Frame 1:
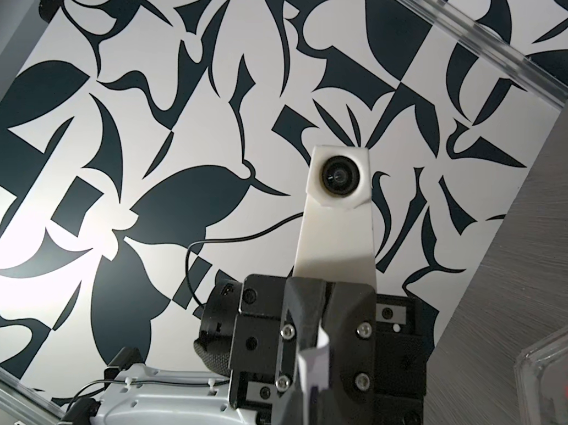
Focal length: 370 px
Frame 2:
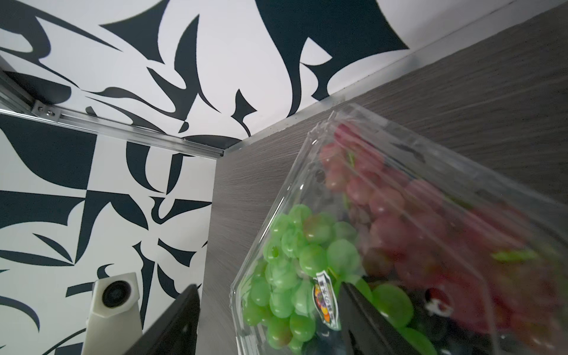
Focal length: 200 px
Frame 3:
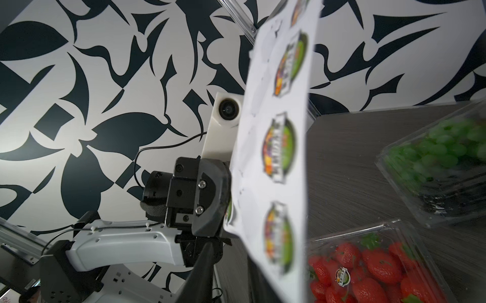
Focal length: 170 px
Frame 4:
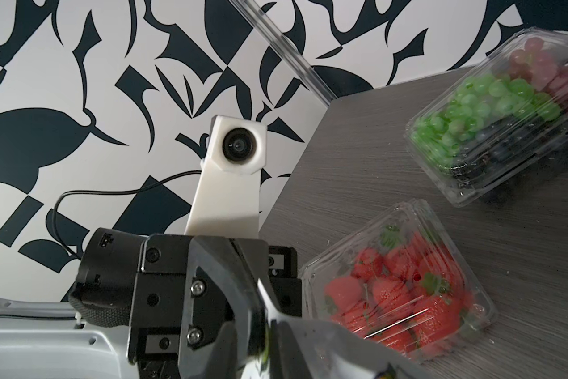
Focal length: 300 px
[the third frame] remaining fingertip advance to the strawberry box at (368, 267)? 10.2 centimetres
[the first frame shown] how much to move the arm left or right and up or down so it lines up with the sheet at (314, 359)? 0.1 centimetres to the left, 1.0 centimetres up
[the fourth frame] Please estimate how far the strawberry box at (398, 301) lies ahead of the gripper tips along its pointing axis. 17.1 centimetres
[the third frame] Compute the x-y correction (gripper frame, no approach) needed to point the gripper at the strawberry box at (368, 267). 20.9 centimetres to the right, 18.0 centimetres down
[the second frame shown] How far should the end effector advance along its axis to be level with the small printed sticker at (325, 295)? 0.9 centimetres
